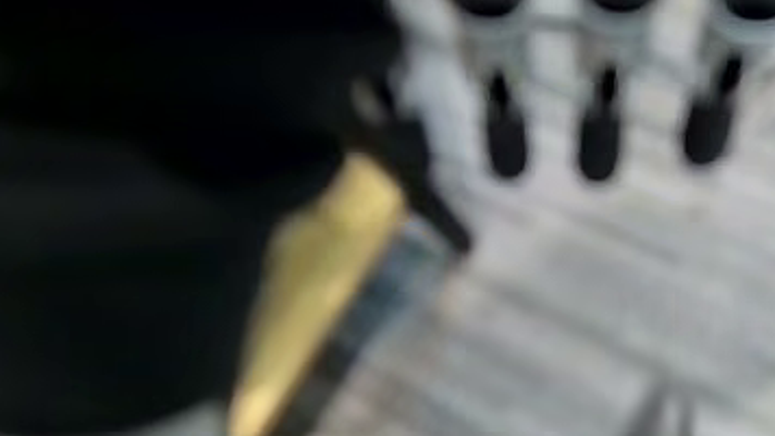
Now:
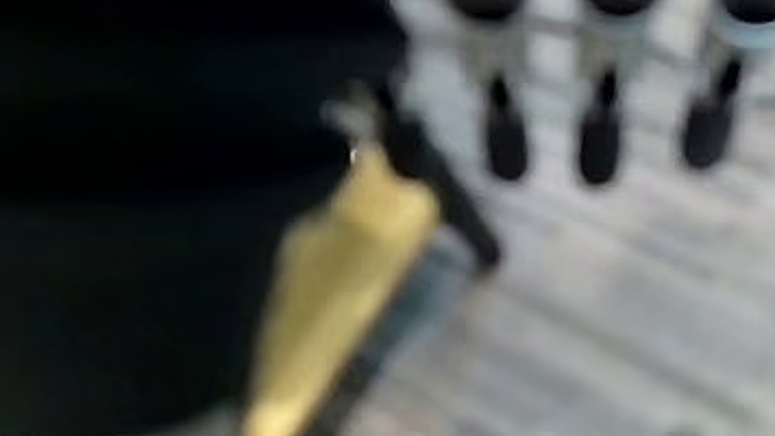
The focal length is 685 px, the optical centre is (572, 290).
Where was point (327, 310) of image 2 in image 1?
[298, 301]
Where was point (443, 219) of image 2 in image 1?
[410, 208]
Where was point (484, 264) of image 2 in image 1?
[456, 254]
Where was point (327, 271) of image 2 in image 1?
[298, 263]
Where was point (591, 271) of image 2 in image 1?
[559, 257]
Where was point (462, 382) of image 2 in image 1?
[435, 368]
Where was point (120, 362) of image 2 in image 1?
on the gripper
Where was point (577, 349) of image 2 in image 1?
[546, 334]
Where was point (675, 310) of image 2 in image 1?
[641, 293]
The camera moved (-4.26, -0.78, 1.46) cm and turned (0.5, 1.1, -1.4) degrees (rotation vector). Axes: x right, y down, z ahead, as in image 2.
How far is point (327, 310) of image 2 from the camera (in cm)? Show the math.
Match in image 1: (298, 301)
Lens distortion: small
With the camera's turn undone = (298, 301) rotated by (-0.5, -1.1, 1.4) degrees = (282, 300)
Parallax in x = 282 - 327 = -45 px
Pixels from centre = 282 - 572 = -290 px
Depth = (focal length * move right - pixels from centre * move ahead) / parallax = (685 * (-4.26) - (-290) * 1.46) / (-45) = (-2918.1 - (-423.4)) / (-45) = -2494.7 / (-45) = 55.4 cm
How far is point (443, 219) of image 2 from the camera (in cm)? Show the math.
Match in image 1: (410, 208)
Lens distortion: small
With the camera's turn undone = (410, 208) rotated by (-0.5, -1.1, 1.4) degrees = (398, 210)
Parallax in x = 398 - 443 = -45 px
Pixels from centre = 398 - 572 = -174 px
Depth = (focal length * move right - pixels from centre * move ahead) / parallax = (685 * (-4.26) - (-174) * 1.46) / (-45) = (-2918.1 - (-254.04)) / (-45) = -2664.06 / (-45) = 59.2 cm
